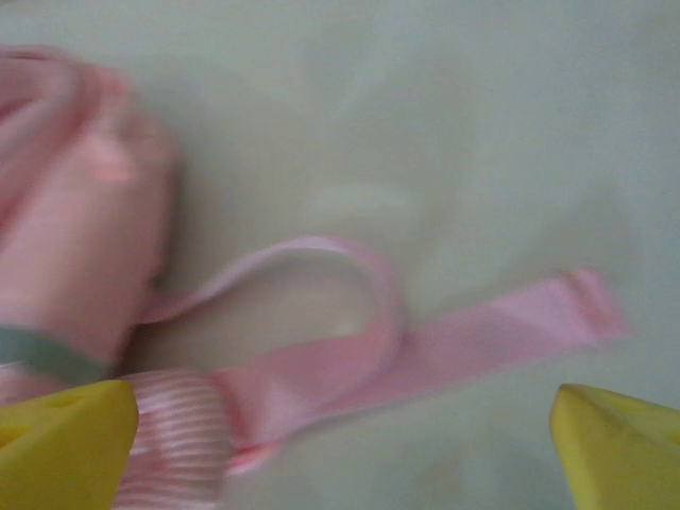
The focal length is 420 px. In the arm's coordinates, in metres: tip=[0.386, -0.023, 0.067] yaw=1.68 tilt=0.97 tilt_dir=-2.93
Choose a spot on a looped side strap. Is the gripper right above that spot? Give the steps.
Looped side strap: at (425, 340)
Where the gripper would land: (366, 429)
Offset right in the image ≈ 0.022 m
Offset up in the image ≈ 0.030 m
Image right, in the arm's axes = (cos(yaw), sin(yaw)) = (cos(1.68), sin(1.68)) = (-0.109, 0.994)
Image up, in the arm's axes = (-sin(yaw), cos(yaw)) = (-0.994, -0.109)
Move = offset right · image right + offset up · image up = 0.022 · (-0.109, 0.994) + 0.030 · (-0.994, -0.109) = (-0.032, 0.019) m
Goal = tip + move = (0.386, -0.023) + (-0.032, 0.019) = (0.354, -0.004) m
Distance to move = √((-0.032)² + 0.019²) = 0.037 m
Lined up (within 0.02 m)? 0.037 ≥ 0.02, so no
